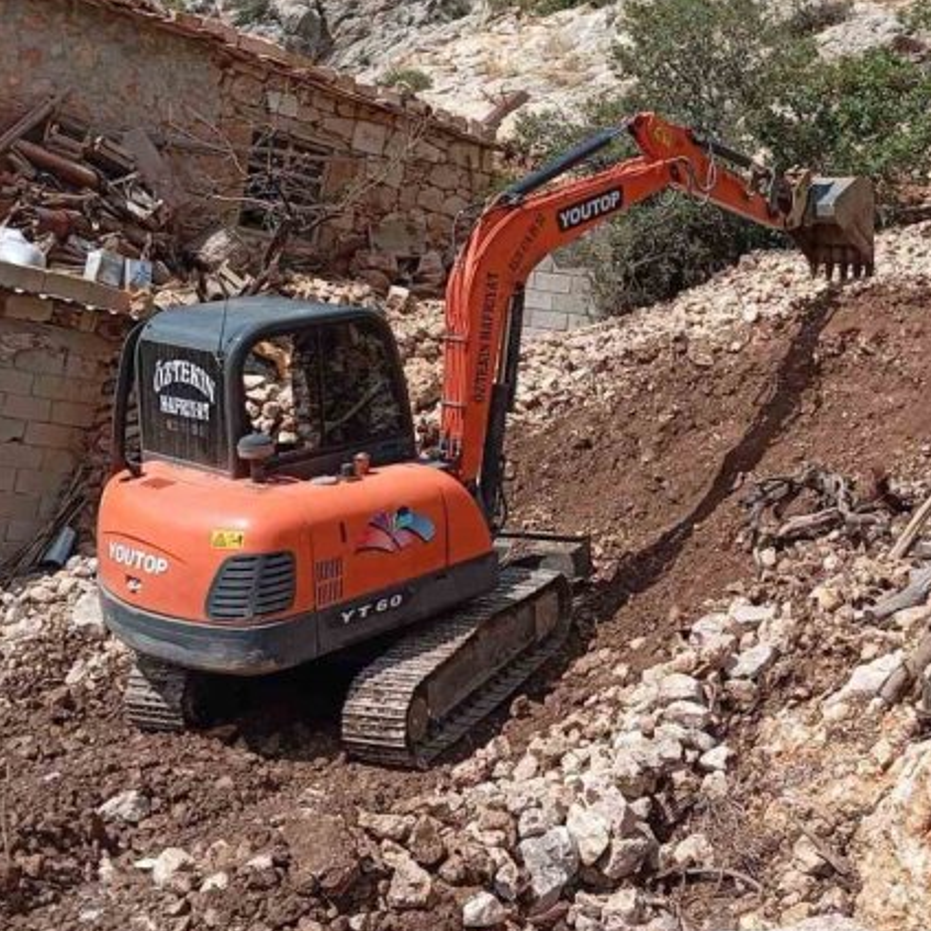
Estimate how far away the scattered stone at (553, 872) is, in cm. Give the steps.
Endpoints: (530, 836), (553, 905)
Physical span ≈ 28.0 cm
Span in pixels = √((553 - 530)² + (905 - 836)²) = 73 px
Focal length ≈ 1270 px
Distance = focal length · physical span / span in pixels = 1270 · 28.0 / 73 = 487.1 cm
